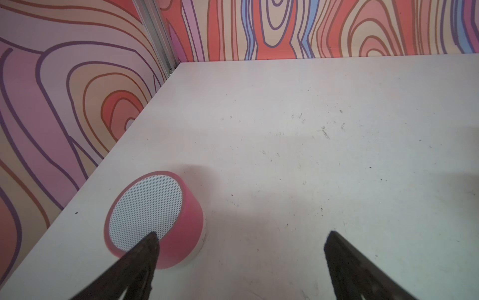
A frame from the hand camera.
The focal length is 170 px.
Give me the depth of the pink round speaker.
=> Approximately 12.7 cm.
